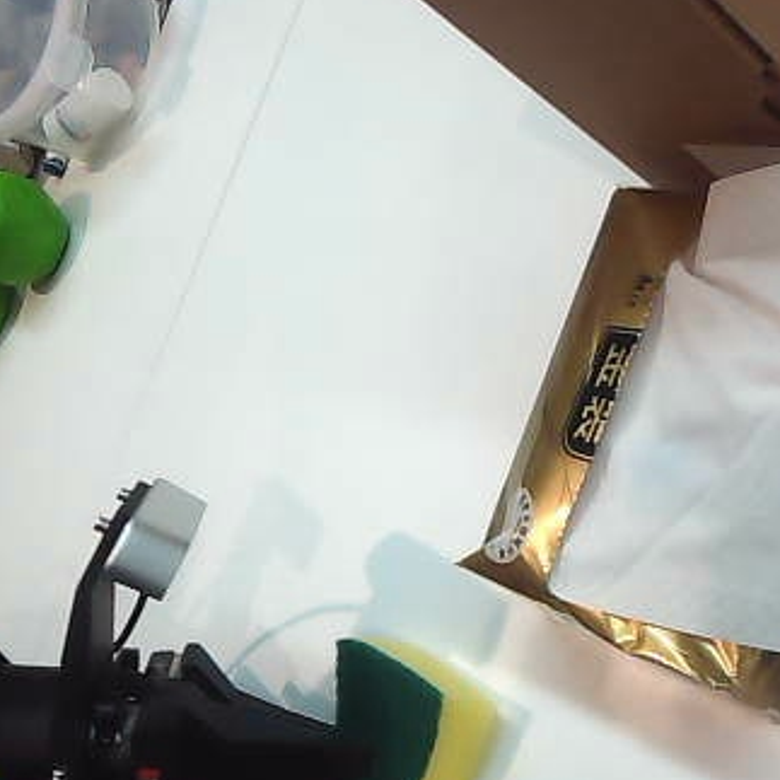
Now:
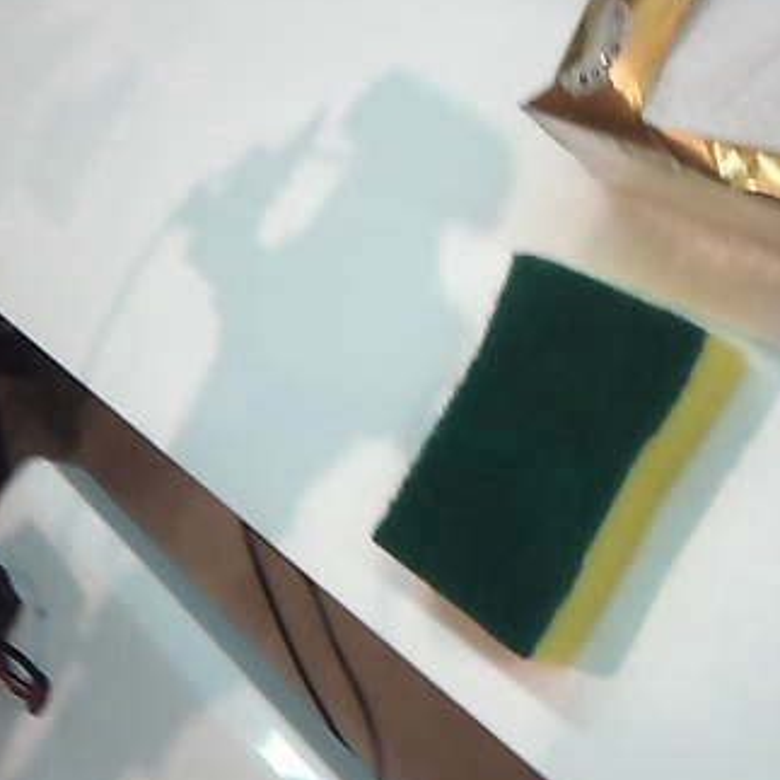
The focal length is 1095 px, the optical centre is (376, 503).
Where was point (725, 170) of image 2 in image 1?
[618, 635]
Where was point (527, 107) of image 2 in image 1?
[461, 565]
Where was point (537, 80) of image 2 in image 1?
[485, 513]
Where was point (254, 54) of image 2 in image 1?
[255, 472]
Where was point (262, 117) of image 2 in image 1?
[261, 527]
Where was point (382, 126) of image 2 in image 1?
[361, 543]
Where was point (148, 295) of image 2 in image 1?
hidden
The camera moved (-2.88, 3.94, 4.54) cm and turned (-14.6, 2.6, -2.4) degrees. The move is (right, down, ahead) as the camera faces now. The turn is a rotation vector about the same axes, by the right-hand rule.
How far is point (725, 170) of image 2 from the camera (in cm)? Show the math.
In image 1: (618, 635)
Lens distortion: small
With the camera's turn undone = (618, 635) rotated by (14.6, -2.6, 2.4) degrees = (566, 364)
Shift in y = 364 − 170 = 194 px
Pixels from centre = 364 − 503 = -139 px
Depth = (focal length × move down − pixels from centre × move ahead) ÷ shift = (1095 × 3.94 − (-139) × 4.54) ÷ 194 = (4314.3 − (-631.06)) ÷ 194 = 4945.36 ÷ 194 = 25.5 cm
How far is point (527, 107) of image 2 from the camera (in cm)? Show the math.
In image 1: (461, 565)
Lens distortion: small
With the camera's turn undone = (461, 565) rotated by (14.6, -2.6, 2.4) degrees = (415, 286)
Shift in y = 286 − 107 = 179 px
Pixels from centre = 286 − 503 = -217 px
Depth = (focal length × move down − pixels from centre × move ahead) ÷ shift = (1095 × 3.94 − (-217) × 4.54) ÷ 179 = (4314.3 − (-985.18)) ÷ 179 = 5299.48 ÷ 179 = 29.6 cm
